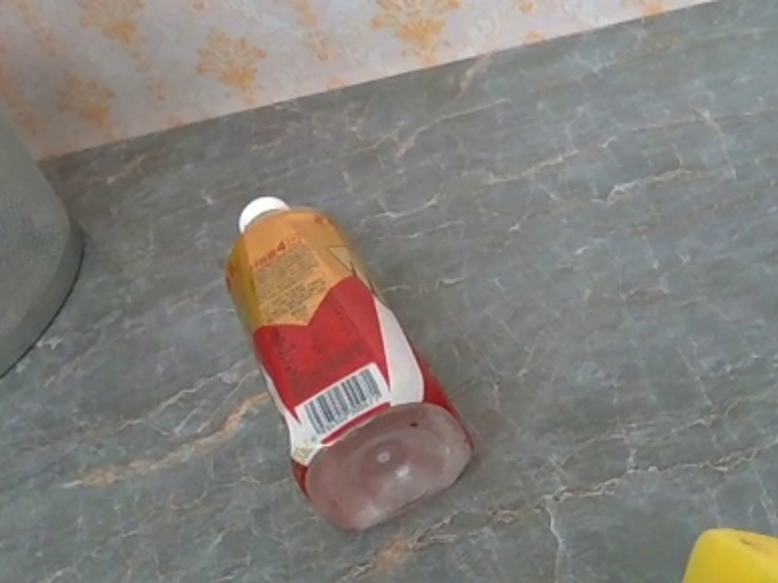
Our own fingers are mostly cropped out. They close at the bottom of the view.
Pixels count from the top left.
### Compute the distance along the gripper's forward axis from the finger tips to the bottle at pixel (378, 439). Use mm. A rough figure will do. Tell me briefly.
That'd be 158 mm.

### Side offset from my fingertips to the bottle at pixel (378, 439), in mm? A rough figure will do. Tell me briefly.
31 mm right.

